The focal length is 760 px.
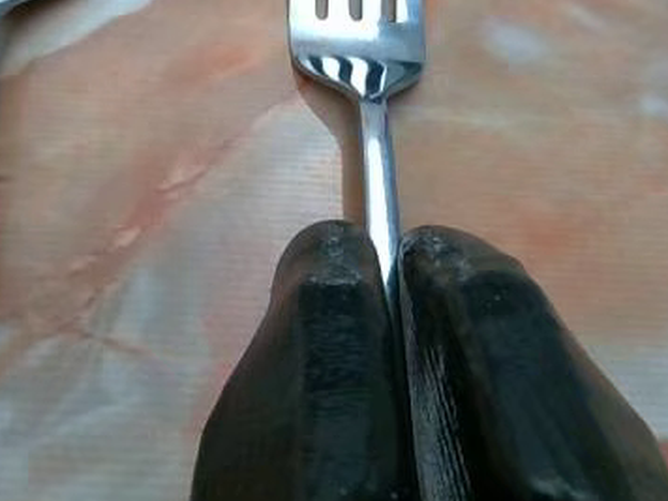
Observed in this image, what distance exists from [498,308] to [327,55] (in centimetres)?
7.1

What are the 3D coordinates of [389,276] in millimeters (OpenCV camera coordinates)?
(8, 4, 114)

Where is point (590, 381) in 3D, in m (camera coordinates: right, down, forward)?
(0.022, 0.012, 0.068)

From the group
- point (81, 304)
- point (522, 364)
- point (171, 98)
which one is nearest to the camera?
point (522, 364)

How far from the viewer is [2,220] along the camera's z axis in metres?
0.108

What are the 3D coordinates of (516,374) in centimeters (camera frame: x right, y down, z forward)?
(1.6, 1.1, 6.6)

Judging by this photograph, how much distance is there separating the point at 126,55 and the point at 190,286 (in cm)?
4.7

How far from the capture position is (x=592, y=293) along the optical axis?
115 millimetres

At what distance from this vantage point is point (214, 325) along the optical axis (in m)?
0.103

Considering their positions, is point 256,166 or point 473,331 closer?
point 473,331

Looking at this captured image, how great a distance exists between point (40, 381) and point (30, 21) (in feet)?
0.224

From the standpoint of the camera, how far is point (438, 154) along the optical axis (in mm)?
125

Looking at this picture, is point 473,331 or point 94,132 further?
point 94,132

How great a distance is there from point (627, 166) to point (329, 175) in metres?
0.051

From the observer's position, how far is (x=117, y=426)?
0.308 ft

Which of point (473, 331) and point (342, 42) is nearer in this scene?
point (473, 331)

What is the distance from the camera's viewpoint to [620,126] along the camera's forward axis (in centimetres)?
13.5

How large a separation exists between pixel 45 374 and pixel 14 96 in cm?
5.1

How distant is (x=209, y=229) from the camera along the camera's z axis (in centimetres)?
11.1

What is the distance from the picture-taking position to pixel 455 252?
0.298 feet

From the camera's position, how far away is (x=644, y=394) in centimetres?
10.6

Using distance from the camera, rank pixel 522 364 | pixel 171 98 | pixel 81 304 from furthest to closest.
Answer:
pixel 171 98 > pixel 81 304 > pixel 522 364

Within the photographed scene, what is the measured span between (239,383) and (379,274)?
0.092 feet
